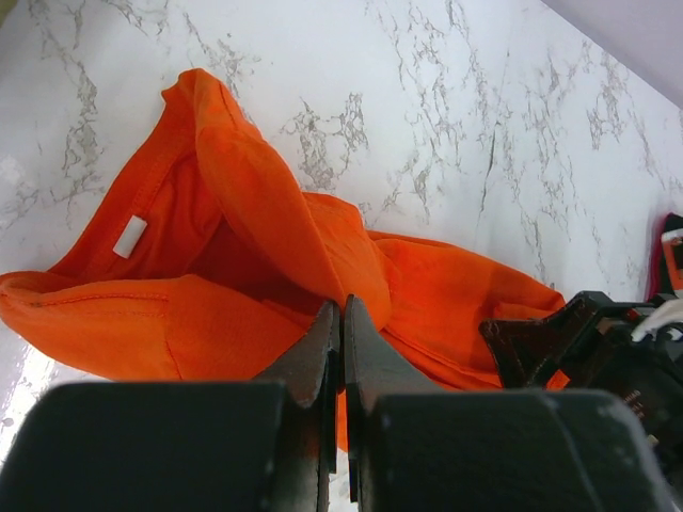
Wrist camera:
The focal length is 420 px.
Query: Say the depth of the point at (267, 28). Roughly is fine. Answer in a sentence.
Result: From the viewpoint of this photo, the point at (267, 28) is 33 centimeters away.
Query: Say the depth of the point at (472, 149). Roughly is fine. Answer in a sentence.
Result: From the viewpoint of this photo, the point at (472, 149) is 41 centimeters away.
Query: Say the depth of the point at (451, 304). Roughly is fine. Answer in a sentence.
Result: From the viewpoint of this photo, the point at (451, 304) is 36 centimeters away.
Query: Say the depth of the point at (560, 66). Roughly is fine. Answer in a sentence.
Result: From the viewpoint of this photo, the point at (560, 66) is 48 centimeters away.
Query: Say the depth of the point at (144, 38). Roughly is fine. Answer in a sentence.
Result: From the viewpoint of this photo, the point at (144, 38) is 29 centimeters away.
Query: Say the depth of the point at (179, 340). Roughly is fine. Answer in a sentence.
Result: From the viewpoint of this photo, the point at (179, 340) is 20 centimeters away.
